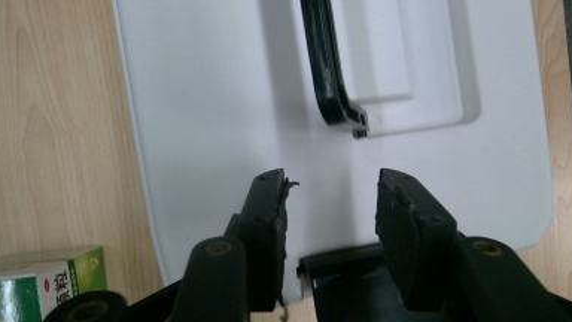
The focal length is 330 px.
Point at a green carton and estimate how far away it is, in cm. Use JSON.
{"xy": [43, 292], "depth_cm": 18.3}
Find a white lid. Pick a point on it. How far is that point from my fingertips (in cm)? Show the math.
Where the fingertips would meet: at (331, 197), depth ≈ 11.2 cm
White lid: at (216, 112), depth ≈ 12.3 cm
Forward = object depth - fingertip depth = 12.3 - 11.2 = 1.1 cm
Right of the fingertips ≈ -4.3 cm
Down from the fingertips ≈ -3.2 cm
Distance = √(forward² + right² + down²) = √(1.1² + (-4.3)² + (-3.2)²) = 5.5 cm
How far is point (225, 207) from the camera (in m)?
0.124
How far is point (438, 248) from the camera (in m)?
0.072
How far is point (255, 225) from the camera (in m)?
0.073
